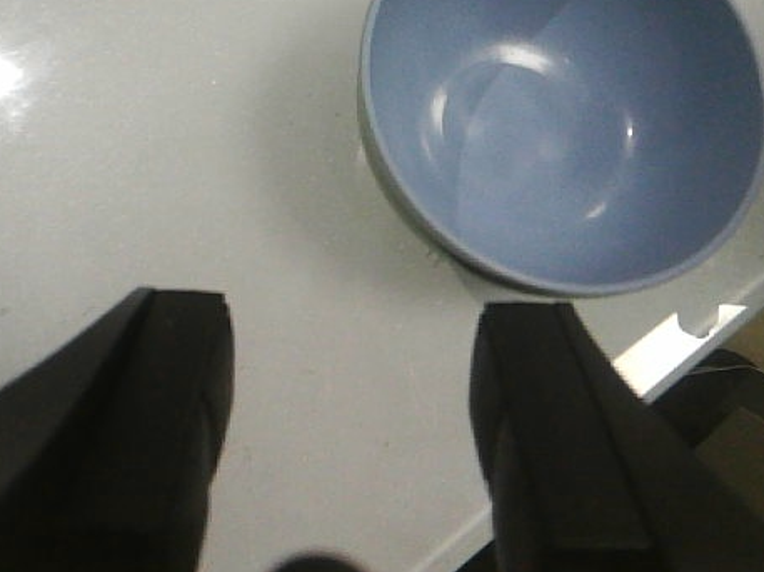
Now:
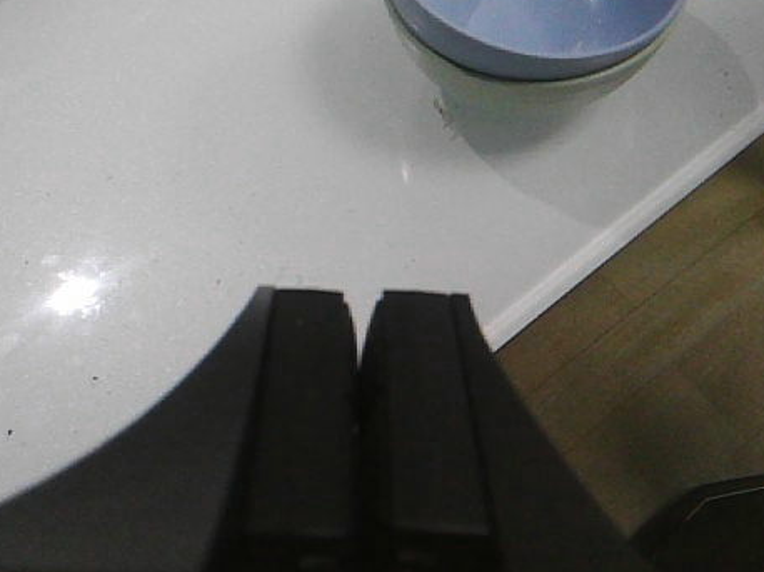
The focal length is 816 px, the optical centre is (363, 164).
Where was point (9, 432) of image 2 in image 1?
out of view
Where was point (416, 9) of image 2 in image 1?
[408, 209]
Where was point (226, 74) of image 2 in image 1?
[143, 162]
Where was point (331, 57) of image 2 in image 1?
[282, 144]
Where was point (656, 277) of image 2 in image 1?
hidden
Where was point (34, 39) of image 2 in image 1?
out of view
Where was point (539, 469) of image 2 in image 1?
on the gripper
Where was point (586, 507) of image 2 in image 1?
on the gripper
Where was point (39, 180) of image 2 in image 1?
out of view
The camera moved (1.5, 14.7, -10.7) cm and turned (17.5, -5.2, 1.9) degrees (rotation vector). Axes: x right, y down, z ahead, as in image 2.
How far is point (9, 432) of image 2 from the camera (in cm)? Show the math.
Match in image 1: out of view, so can't triangulate
Depth ≈ 33.6 cm
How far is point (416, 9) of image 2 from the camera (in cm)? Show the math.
Match in image 1: (408, 209)
Lens distortion: small
Corrected for the turn = (408, 209) rotated by (-17.5, 5.2, -1.9) degrees = (495, 471)
Parallax in y = 471 − 9 = 462 px
Pixels from centre = 471 − 164 = 307 px
Depth = (focal length × move down − pixels from centre × move ahead) / parallax = (816 × 14.7 − 307 × (-10.7)) / 462 = (11995.2 − (-3284.9)) / 462 = 15280.1 / 462 = 33.1 cm
